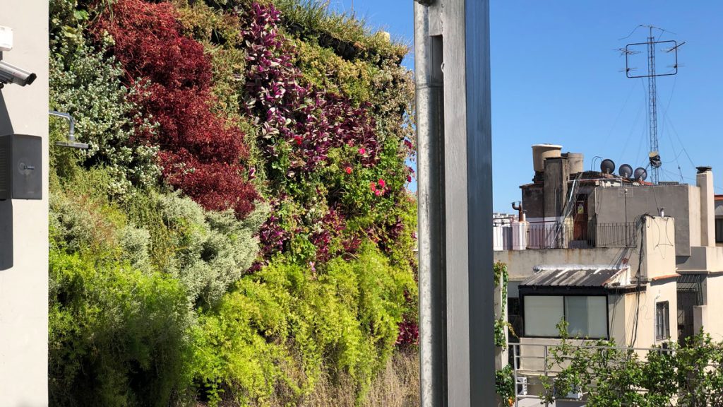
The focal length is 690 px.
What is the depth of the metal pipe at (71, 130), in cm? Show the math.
Opposite edges: (49, 111), (88, 148)
True size ≈ 29.3 cm
Apparent size = √((88 - 49)² + (148 - 111)²) = 54 px
Distance = focal length · true size / apparent size = 690 · 29.3 / 54 = 374.4 cm
